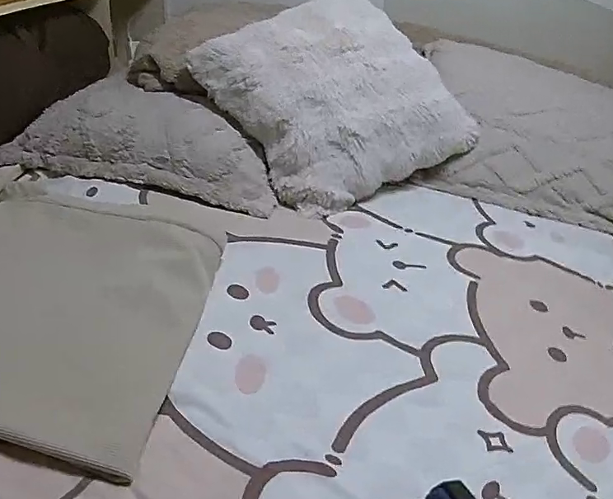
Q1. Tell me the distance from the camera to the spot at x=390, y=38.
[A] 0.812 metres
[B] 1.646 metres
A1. A

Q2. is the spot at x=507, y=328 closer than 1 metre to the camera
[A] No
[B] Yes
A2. B

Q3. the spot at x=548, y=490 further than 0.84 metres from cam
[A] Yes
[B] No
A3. B

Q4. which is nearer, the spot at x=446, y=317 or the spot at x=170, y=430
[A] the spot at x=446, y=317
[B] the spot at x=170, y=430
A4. B

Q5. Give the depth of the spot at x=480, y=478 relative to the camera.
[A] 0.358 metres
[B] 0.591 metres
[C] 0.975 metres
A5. A

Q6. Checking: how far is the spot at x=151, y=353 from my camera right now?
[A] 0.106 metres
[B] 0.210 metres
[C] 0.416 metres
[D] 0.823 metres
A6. C

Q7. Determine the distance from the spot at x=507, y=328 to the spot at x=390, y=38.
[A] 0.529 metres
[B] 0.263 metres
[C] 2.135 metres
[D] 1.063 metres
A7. A

